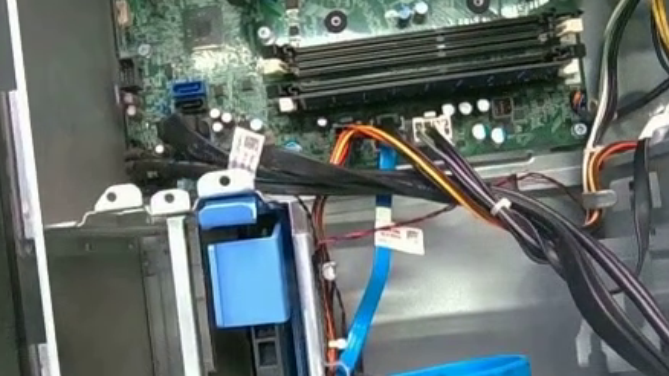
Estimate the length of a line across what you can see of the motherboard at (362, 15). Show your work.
Real size ≈ 24.3 cm
Endpoints: (113, 15), (576, 15)
Size in pixels = 576 − 113 = 463 px
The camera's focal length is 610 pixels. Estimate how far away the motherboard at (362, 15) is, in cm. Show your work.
Distance = focal length × real size ÷ size in pixels = 610 × 24.3 ÷ 463 = 32.0 cm
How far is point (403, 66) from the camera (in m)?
0.317
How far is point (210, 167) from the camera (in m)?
0.268
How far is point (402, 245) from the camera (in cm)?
27.8
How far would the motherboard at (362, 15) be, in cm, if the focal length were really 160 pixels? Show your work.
Distance = focal length × real size ÷ size in pixels = 160 × 24.3 ÷ 463 = 8.4 cm
